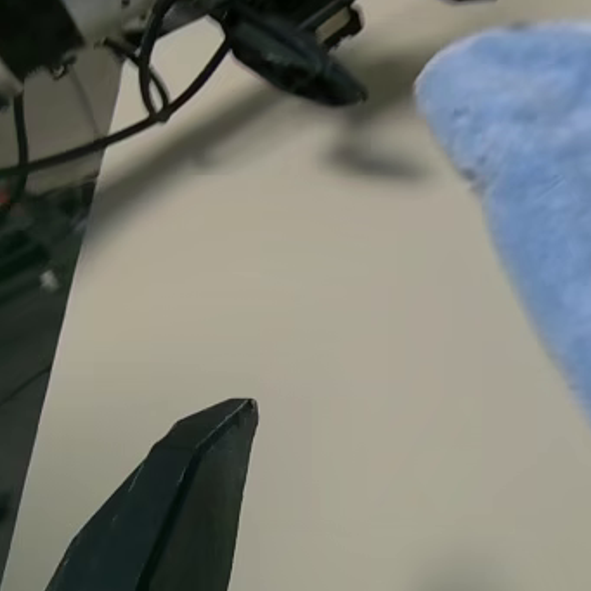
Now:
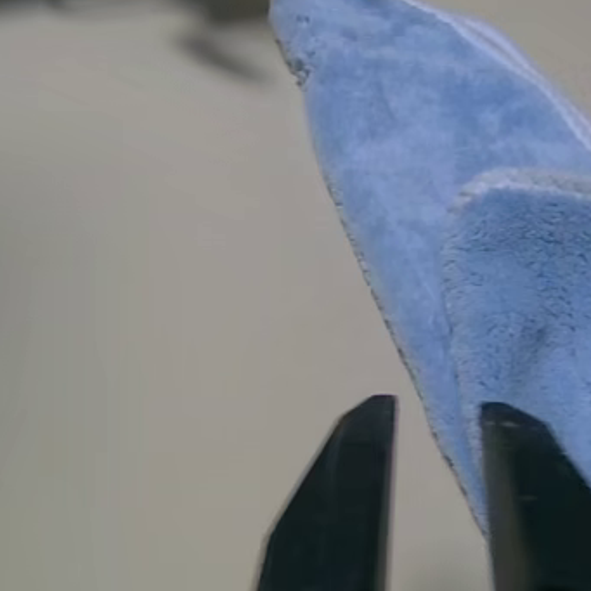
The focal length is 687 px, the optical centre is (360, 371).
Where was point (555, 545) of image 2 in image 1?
on the gripper
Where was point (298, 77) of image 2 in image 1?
[472, 183]
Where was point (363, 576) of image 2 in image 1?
on the gripper
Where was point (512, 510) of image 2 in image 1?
on the gripper
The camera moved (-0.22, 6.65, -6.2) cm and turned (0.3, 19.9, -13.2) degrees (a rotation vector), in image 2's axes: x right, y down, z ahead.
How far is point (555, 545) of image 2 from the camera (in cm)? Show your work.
In image 1: it moves with the camera, so can't triangulate
Estimated depth ≈ 8.9 cm
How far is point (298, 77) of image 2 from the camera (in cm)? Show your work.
In image 1: (472, 183)
Lens distortion: small
With the camera's turn undone = (472, 183) rotated by (-0.3, -19.9, 13.2) degrees = (273, 191)
Shift in y = 191 - 77 = 114 px
Pixels from centre = 191 - 371 = -180 px
Depth = (focal length × move down - pixels from centre × move ahead) / shift = (687 × 6.65 - (-180) × (-6.2)) / 114 = (4568.55 - 1116) / 114 = 3452.55 / 114 = 30.3 cm
